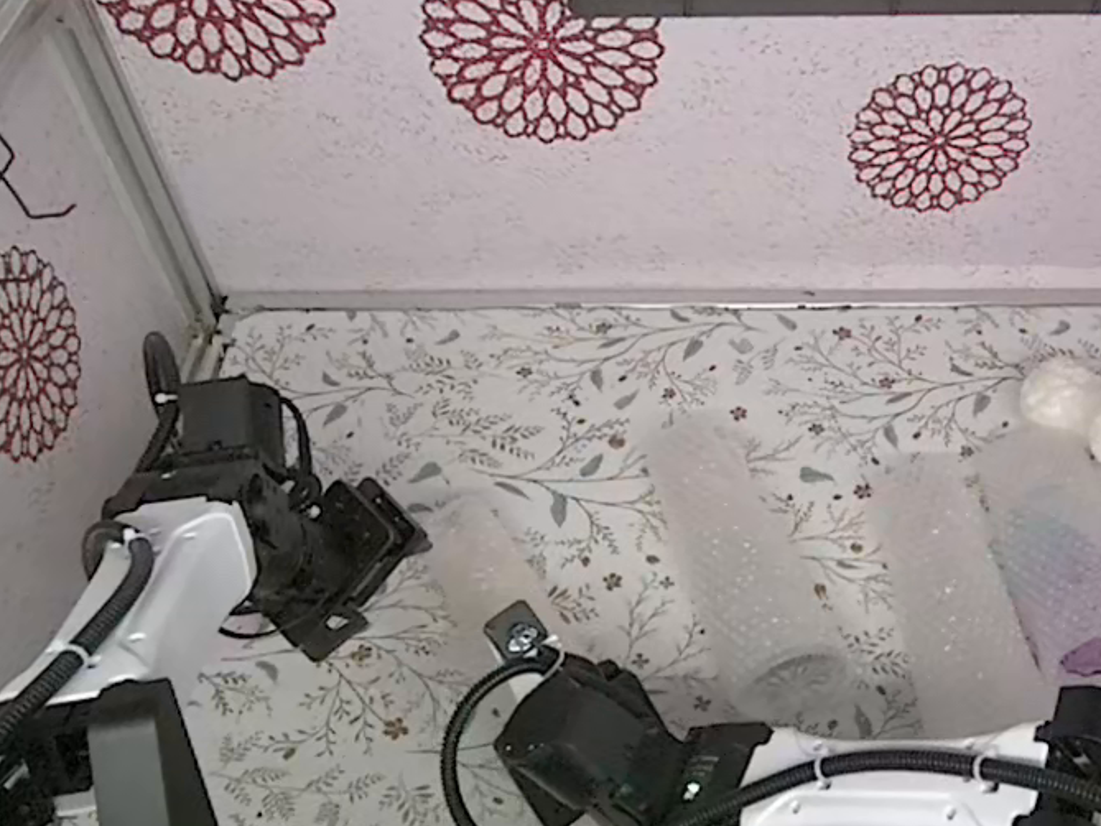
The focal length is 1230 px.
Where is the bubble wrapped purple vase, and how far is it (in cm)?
(1073, 570), 93.0 cm
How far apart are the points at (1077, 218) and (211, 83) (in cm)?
82.3
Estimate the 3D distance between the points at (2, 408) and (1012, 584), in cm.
80.3
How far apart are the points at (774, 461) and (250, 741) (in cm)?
49.1
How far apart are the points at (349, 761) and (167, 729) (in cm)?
49.3
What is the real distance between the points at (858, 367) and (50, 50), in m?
0.755
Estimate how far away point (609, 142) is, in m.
1.139
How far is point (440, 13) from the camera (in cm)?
103.5
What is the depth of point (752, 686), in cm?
89.7
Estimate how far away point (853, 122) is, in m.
1.137
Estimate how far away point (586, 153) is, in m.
1.154
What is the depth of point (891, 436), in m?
1.133
